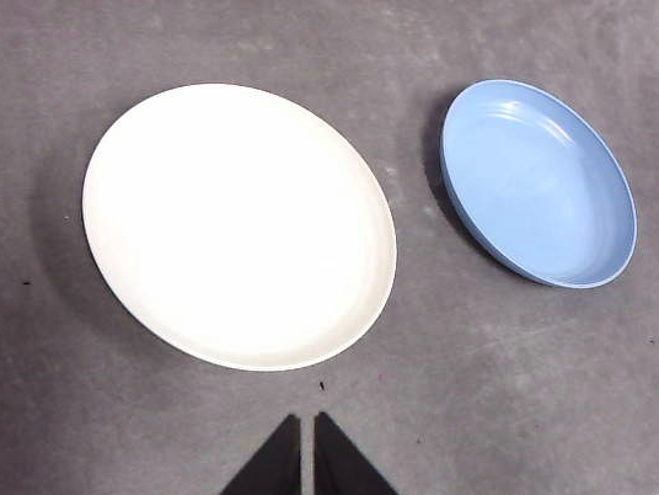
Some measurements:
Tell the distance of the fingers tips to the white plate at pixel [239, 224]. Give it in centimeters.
26.4
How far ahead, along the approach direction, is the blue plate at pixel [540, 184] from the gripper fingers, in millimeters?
397
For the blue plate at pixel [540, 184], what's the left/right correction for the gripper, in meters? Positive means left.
-0.206
